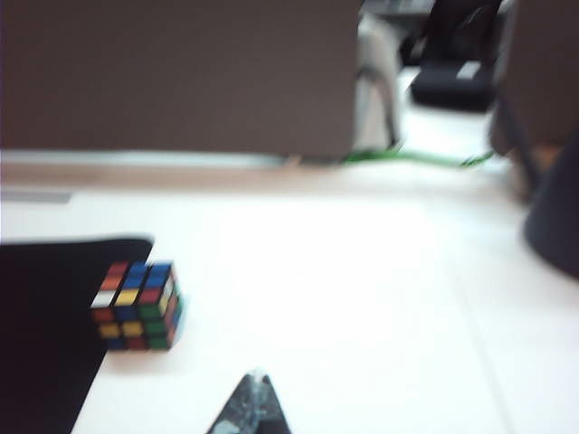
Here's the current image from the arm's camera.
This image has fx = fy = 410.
Input: Which lies at a shorter distance from the camera: the surface at (327, 348) or the surface at (469, 82)?
Output: The surface at (327, 348).
Input: Which is at a greater distance from the camera, the surface at (374, 150) or the surface at (305, 323)?
Output: The surface at (374, 150).
Input: If you measured straight from the surface at (469, 82) to the surface at (399, 95) with a ruler, what would you get? A rough figure will do.
Output: 0.33m.
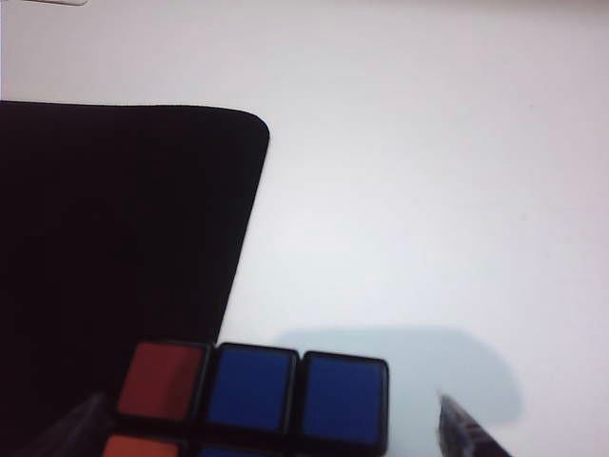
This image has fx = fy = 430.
Input: Which lies at a shorter distance from the camera: the surface at (322, 359) or the surface at (212, 312)?
Output: The surface at (322, 359).
Input: Which is at a greater distance from the camera, the surface at (193, 310) or the surface at (263, 206)?
Output: The surface at (263, 206).
Input: If you measured straight from the surface at (570, 360) to the surface at (263, 206) with a ruler, what would you get? A rough figure will do.
Output: 0.13m.
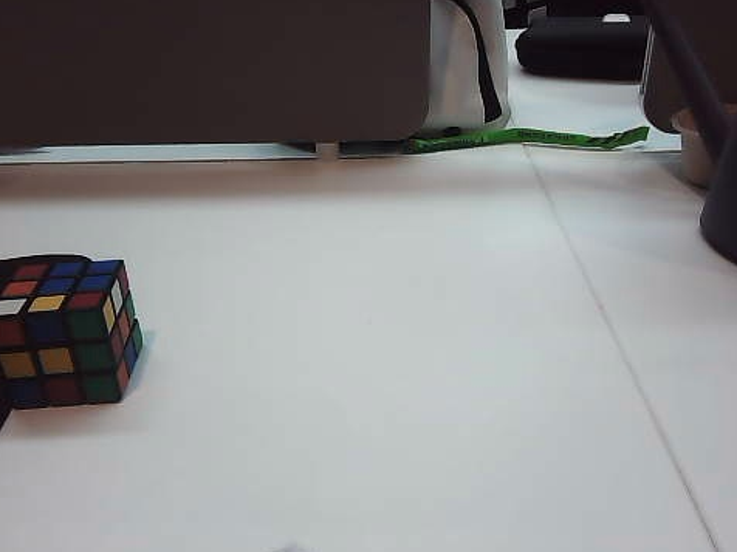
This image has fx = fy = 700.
Input: Which lies at a shorter distance from the camera: the surface at (731, 50) or the surface at (714, 251)?
Output: The surface at (714, 251).
Input: Which is at a greater distance from the camera, the surface at (146, 302) or the surface at (293, 0)?
Output: The surface at (293, 0).
Input: If you measured straight from the surface at (714, 251) to the surface at (146, 302) with a ruler, what would you get? A rough figure will do.
Output: 0.40m.
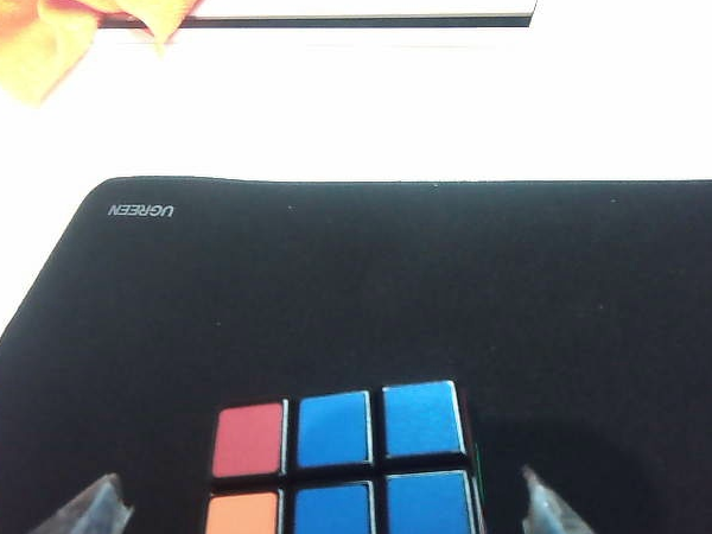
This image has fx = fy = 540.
Input: Which lies at a shorter distance from the camera: the surface at (89, 242) or the surface at (603, 274)?
Output: The surface at (603, 274).
Input: Which is at a greater distance from the camera, the surface at (676, 347) or the surface at (173, 160)?
Output: The surface at (173, 160).
Input: If you measured straight from the surface at (6, 260) to the surface at (603, 274) with a ruler, what would you get? A rough figure will do.
Output: 0.28m.
